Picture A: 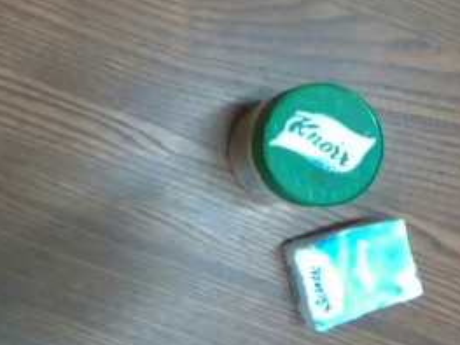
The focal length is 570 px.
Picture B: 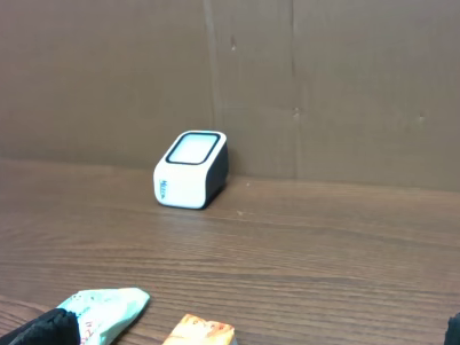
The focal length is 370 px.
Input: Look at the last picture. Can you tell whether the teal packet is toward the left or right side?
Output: left
